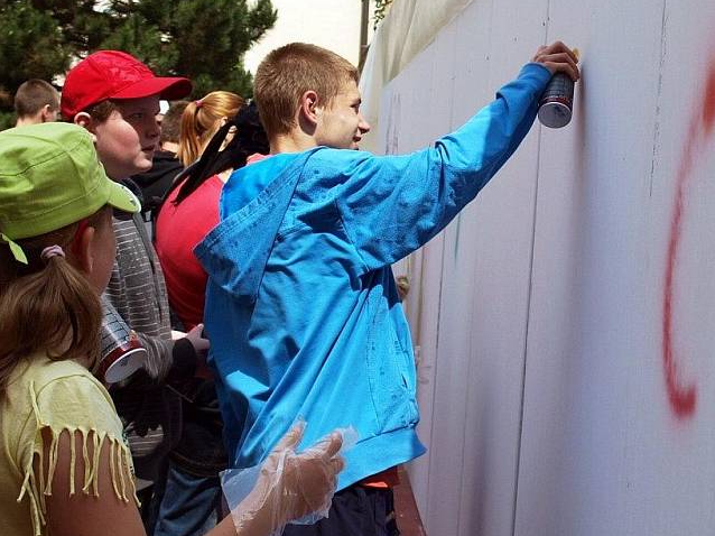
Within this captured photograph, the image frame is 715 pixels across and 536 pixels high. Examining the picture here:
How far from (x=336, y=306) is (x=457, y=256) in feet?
5.30

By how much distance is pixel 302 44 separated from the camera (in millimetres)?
3054

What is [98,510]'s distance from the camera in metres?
1.51

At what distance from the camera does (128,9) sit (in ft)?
47.2

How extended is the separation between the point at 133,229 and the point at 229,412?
53 centimetres

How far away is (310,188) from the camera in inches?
98.0

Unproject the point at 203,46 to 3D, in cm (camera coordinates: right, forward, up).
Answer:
(-196, 1445, 281)

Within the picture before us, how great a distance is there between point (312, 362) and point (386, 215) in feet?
1.21

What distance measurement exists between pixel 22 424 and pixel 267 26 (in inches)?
559

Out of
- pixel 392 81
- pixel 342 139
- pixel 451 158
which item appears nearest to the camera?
pixel 451 158

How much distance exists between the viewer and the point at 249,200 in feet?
8.68

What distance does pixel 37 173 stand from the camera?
5.57ft

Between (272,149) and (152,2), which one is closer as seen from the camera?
(272,149)

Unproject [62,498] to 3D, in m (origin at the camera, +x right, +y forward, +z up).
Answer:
(-0.39, 1.50, -0.30)

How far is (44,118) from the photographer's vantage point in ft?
17.2

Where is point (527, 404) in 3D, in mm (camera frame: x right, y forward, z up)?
(418, 2815, -335)

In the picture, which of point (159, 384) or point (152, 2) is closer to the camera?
point (159, 384)

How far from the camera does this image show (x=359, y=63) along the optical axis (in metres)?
21.0

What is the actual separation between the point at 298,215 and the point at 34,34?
11326mm

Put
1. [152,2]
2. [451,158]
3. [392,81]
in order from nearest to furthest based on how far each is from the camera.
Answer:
[451,158], [392,81], [152,2]

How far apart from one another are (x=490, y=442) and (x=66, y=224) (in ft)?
6.00

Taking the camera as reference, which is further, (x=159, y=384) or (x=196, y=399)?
(x=196, y=399)

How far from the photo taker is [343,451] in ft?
6.11
